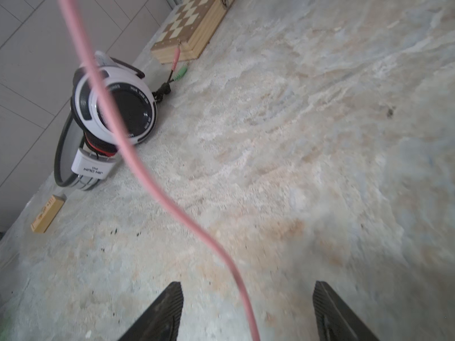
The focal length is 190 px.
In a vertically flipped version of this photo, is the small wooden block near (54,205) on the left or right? Left.
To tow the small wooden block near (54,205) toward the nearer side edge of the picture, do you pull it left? Yes.
